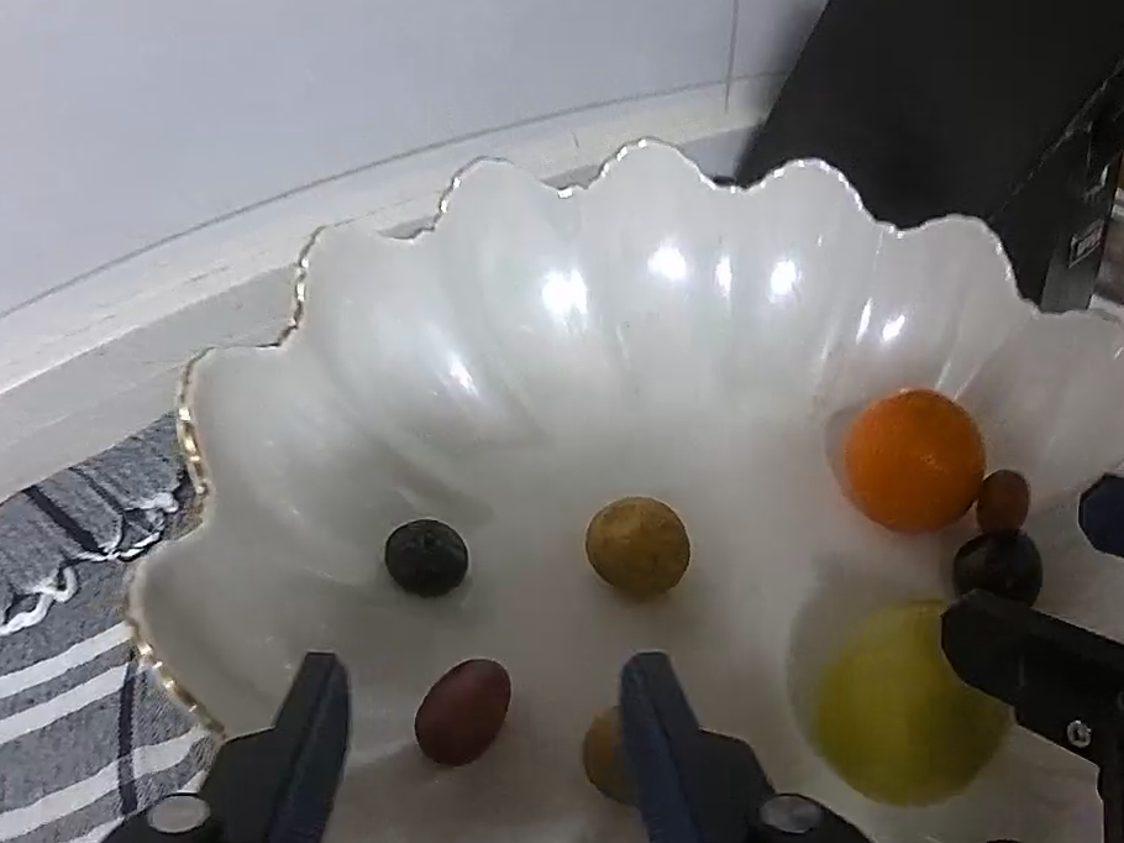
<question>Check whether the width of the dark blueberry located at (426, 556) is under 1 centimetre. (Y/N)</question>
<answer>N</answer>
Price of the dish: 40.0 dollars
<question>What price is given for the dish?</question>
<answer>The dish is priced at 40.0 dollars.</answer>
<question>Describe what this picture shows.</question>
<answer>A glossy, pale dish with a wavy edge holds several round, fruit-like objects in various colours, with dark gripper parts reaching in from the bottom and right, and a striped cloth at the left.</answer>
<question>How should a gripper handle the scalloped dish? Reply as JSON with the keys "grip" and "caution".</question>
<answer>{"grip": "hold it gently and keep it level", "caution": "avoid knocking the rim, which could chip, and don't let the contents roll out"}</answer>
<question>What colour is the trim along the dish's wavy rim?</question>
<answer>Gold</answer>
